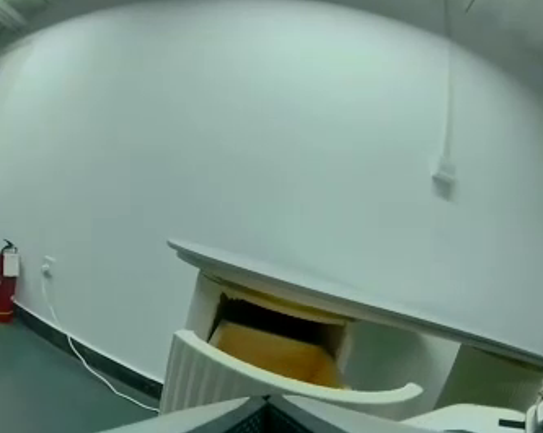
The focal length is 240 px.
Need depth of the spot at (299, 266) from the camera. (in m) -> The spot at (299, 266) is at a depth of 0.969 m.
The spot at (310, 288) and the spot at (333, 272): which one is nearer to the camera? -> Between the spot at (310, 288) and the spot at (333, 272), the one more in the foreground is the spot at (310, 288).
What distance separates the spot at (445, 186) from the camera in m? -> In camera coordinates, the spot at (445, 186) has a depth of 0.990 m.
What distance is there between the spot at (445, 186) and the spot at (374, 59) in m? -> The distance of the spot at (445, 186) from the spot at (374, 59) is about 0.723 m.
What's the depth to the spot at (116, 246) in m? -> The spot at (116, 246) sits 1.072 m from the camera.
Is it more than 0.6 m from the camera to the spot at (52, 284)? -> yes
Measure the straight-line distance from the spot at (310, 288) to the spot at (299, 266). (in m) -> The Euclidean distance from the spot at (310, 288) to the spot at (299, 266) measures 0.671 m.
